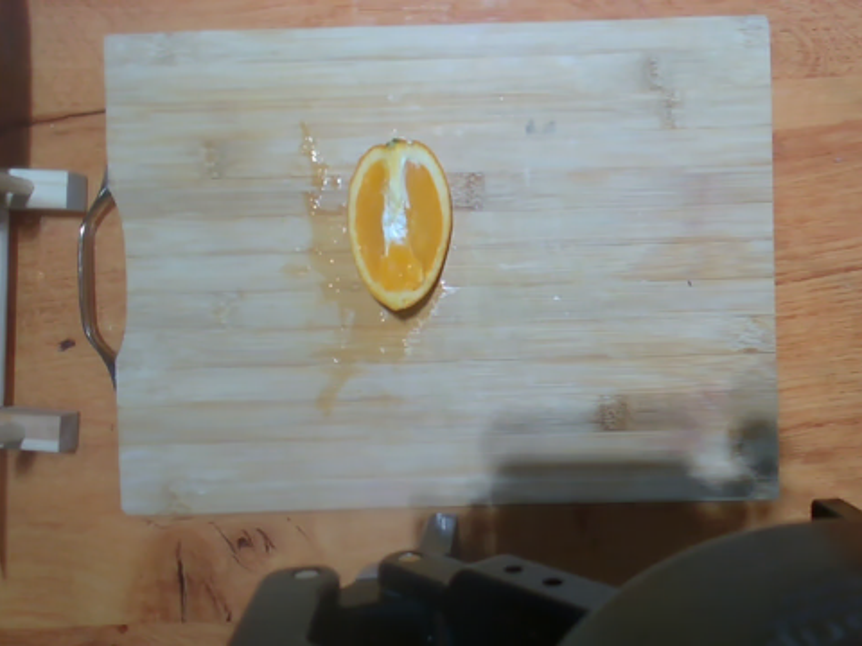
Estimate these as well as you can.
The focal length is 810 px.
- the orange grip opening: 4.9 centimeters
- the orange maximum length: 7.8 centimeters
- sensor-to-orange distance: 37.4 centimeters
